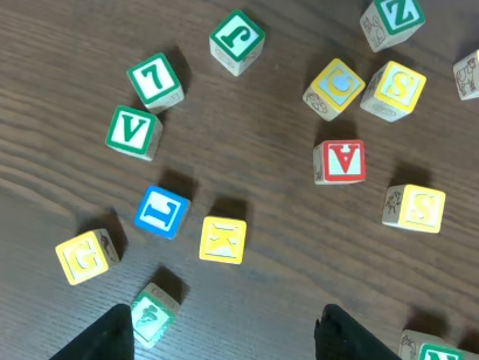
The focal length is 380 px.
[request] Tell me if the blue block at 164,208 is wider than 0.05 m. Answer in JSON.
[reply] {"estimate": false}
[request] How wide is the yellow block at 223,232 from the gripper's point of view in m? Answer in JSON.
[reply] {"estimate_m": 0.030}
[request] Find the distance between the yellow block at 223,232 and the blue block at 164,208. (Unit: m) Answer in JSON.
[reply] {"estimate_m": 0.045}
